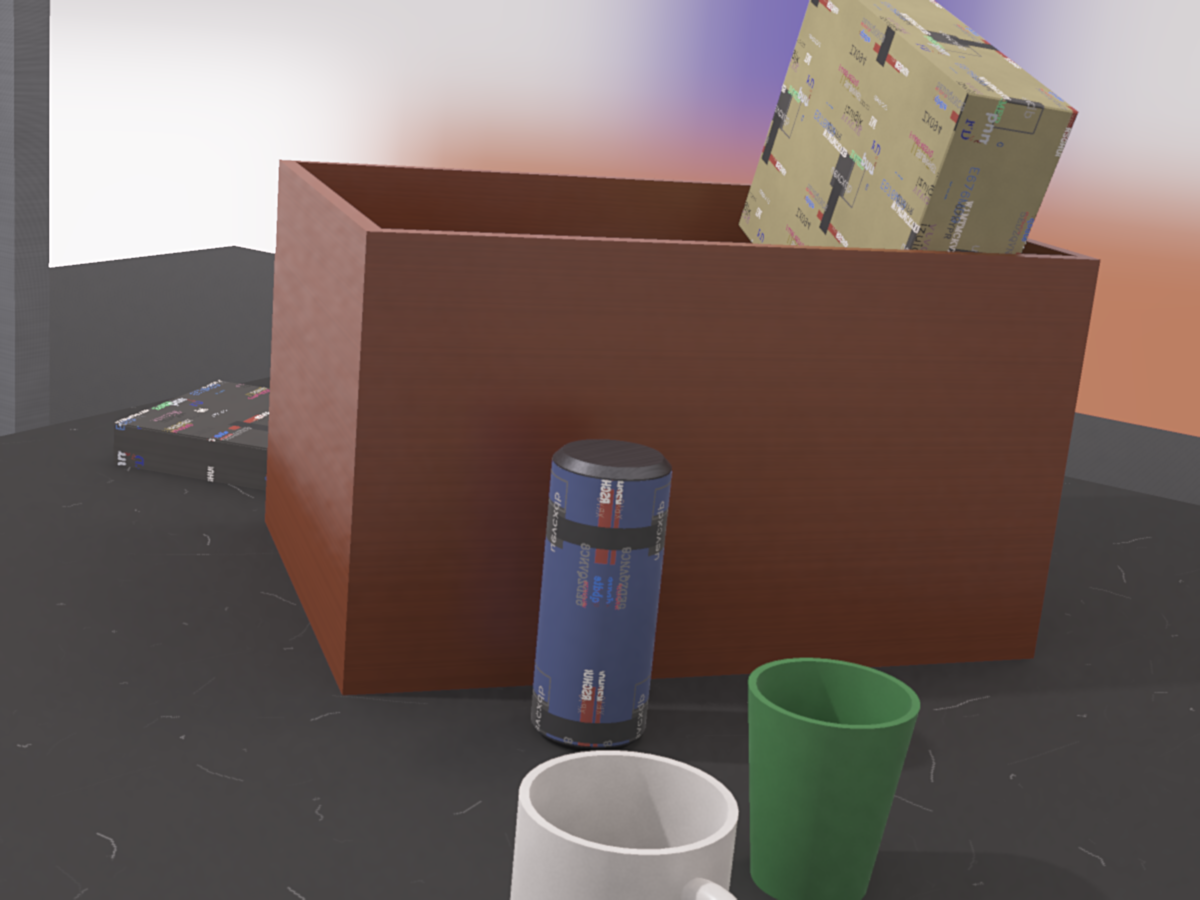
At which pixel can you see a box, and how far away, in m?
(904,136), 0.850 m

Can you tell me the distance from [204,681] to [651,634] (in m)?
0.21

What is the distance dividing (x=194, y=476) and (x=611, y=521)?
0.46 metres

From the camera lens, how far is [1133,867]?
2.292ft

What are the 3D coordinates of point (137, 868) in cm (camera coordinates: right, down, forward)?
(-17.3, 15.6, 62.9)

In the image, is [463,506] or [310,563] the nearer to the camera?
[463,506]

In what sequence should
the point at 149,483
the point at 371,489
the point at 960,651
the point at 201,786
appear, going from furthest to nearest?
the point at 149,483, the point at 960,651, the point at 371,489, the point at 201,786

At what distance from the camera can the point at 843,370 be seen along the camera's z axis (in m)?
0.83

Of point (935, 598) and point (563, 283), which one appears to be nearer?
point (563, 283)

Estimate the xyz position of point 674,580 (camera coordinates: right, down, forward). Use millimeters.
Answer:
(37, 65, 834)

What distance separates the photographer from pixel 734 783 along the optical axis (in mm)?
741

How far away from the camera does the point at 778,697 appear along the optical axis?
26.35 inches

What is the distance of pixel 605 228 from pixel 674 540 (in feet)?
0.92

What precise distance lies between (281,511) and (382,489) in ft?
0.70

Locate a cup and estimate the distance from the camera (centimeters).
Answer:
[823,773], 62.1 centimeters

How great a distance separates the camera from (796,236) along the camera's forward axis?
37.67 inches

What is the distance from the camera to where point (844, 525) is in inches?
33.75

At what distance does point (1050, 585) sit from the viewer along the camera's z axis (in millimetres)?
1044

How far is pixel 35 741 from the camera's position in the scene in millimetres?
721
